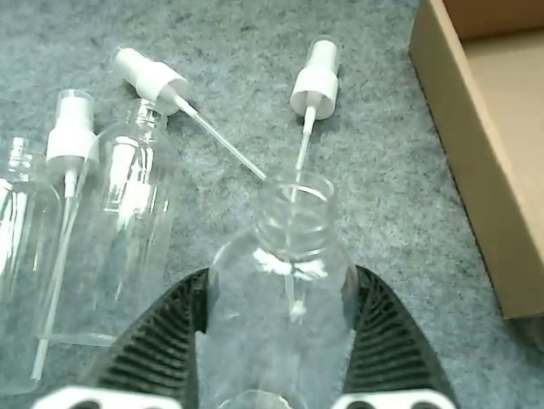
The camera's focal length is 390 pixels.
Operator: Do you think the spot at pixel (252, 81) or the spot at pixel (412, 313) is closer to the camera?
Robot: spot at pixel (412, 313)
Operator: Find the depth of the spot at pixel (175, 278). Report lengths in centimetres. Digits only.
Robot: 18.4
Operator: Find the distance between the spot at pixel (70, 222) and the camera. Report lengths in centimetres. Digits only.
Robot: 19.6
